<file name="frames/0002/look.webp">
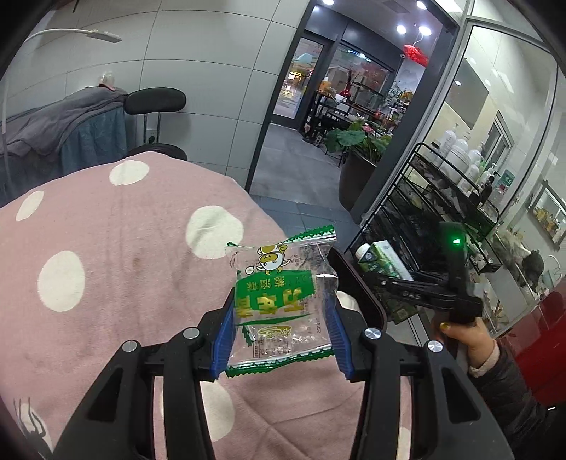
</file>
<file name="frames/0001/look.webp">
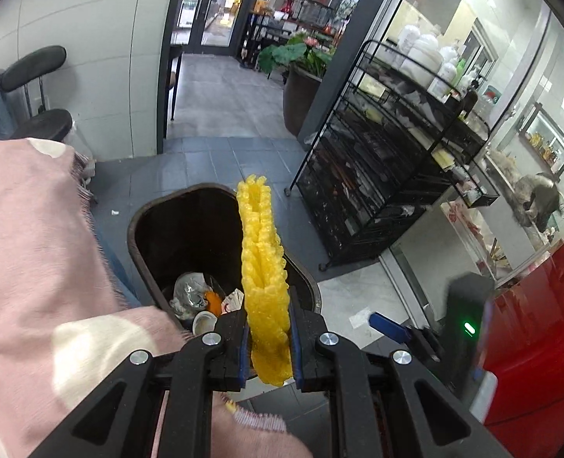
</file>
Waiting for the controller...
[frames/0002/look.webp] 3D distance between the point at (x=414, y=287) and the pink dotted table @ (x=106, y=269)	13 inches
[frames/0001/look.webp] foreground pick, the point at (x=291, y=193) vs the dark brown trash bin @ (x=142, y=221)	the dark brown trash bin @ (x=142, y=221)
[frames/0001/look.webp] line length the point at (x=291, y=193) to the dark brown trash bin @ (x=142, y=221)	40 inches
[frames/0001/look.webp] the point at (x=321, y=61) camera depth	63 inches
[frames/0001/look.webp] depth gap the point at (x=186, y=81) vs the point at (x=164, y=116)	46 inches
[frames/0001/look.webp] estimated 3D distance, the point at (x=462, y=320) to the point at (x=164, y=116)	54 inches
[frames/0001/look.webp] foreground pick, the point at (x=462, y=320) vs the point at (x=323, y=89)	the point at (x=462, y=320)
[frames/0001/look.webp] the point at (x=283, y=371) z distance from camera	4 inches
